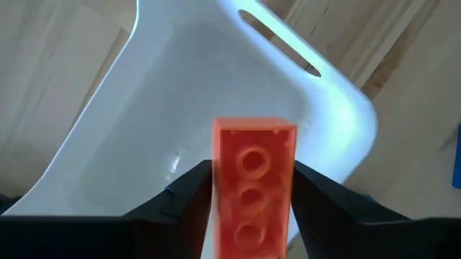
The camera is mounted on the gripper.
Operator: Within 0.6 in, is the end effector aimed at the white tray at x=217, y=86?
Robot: Nope.
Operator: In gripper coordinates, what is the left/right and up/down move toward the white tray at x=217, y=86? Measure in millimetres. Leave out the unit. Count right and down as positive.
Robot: (-22, -26)
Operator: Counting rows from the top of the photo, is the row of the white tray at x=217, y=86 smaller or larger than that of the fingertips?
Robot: Smaller.
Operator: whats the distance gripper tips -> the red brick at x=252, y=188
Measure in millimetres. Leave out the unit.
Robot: 23
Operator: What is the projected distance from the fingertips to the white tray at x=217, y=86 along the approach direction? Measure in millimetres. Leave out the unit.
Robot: 87
